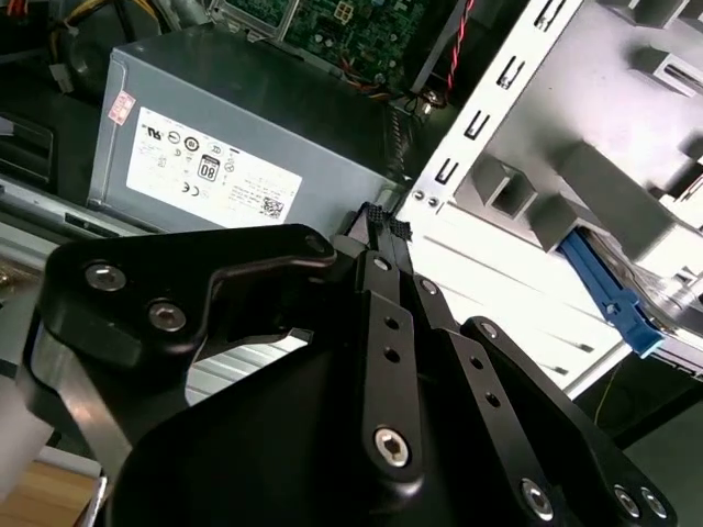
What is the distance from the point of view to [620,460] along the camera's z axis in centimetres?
8.7

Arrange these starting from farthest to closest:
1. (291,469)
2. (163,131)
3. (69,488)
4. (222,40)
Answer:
1. (69,488)
2. (222,40)
3. (163,131)
4. (291,469)

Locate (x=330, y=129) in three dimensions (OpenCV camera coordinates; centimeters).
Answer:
(-1.0, -6.7, 22.1)

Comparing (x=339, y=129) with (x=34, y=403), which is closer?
(x=34, y=403)

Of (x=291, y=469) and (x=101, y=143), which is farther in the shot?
(x=101, y=143)

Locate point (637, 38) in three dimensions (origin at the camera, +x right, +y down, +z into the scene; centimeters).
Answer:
(19.9, -15.4, 29.7)

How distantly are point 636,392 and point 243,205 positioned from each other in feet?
6.226

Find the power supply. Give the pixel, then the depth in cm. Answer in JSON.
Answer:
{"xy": [232, 144], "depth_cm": 19.7}

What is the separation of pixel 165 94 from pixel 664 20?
11.48 inches

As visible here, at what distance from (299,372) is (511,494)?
0.040 m

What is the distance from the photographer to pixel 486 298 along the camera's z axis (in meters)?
0.435

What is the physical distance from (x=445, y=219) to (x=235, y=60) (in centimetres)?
22.4

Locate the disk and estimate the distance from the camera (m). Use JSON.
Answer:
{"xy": [612, 294], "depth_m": 0.281}

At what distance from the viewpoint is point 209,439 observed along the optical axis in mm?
60

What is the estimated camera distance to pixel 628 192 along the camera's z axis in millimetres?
267

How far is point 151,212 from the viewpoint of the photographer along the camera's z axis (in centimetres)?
21.8

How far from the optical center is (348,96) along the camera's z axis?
29.2cm

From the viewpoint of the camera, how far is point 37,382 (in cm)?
7.8

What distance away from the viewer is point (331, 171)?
20.2 centimetres
